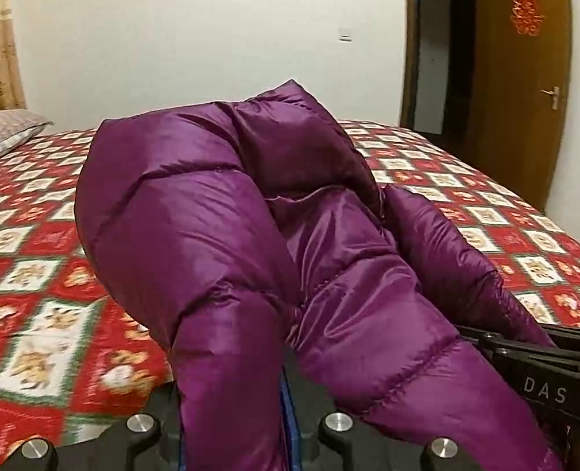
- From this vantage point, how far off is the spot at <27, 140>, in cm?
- 114cm
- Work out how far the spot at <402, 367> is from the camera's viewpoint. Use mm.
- 111mm
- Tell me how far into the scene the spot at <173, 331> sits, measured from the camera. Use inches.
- 4in
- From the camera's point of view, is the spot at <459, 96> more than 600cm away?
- no
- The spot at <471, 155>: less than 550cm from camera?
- yes
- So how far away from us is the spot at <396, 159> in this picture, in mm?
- 900mm
